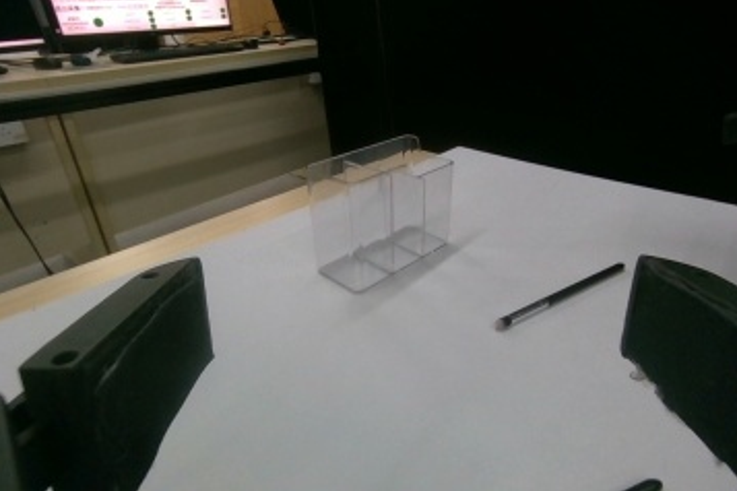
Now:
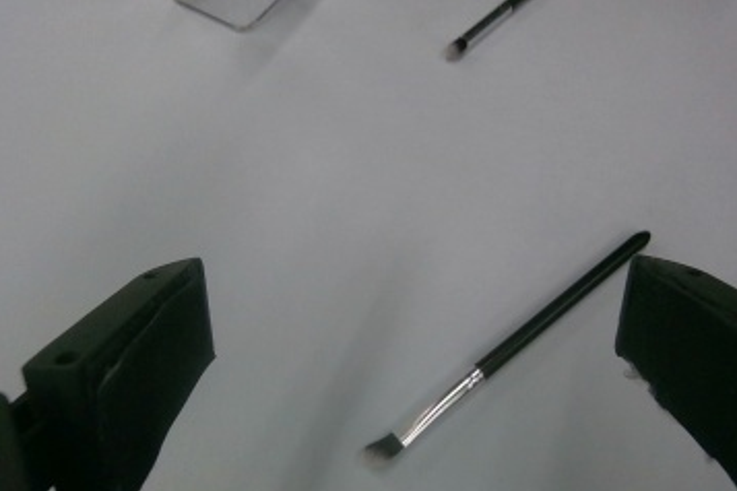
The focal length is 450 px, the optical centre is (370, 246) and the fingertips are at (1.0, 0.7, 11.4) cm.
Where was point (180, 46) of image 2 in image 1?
[313, 296]
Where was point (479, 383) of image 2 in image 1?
out of view
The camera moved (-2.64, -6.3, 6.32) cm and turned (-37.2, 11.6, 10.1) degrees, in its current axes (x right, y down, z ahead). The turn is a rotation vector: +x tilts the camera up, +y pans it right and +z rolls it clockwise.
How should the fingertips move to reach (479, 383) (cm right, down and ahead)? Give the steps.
In image 1: out of view, so can't triangulate
Estimated depth ≈ 17.7 cm
Right of the camera = (x − centre x) × depth / focal length = (479 − 370) × 17.7 / 450 = 4.3 cm
Down from the camera = (y − centre y) × depth / focal length = (383 − 246) × 17.7 / 450 = 5.4 cm
Offset = (right, down, depth) − fingertips = (4.3, 5.4, 17.7) − (1.0, 0.7, 11.4) = (3.3, 4.7, 6.3) cm
Between the fingers? no
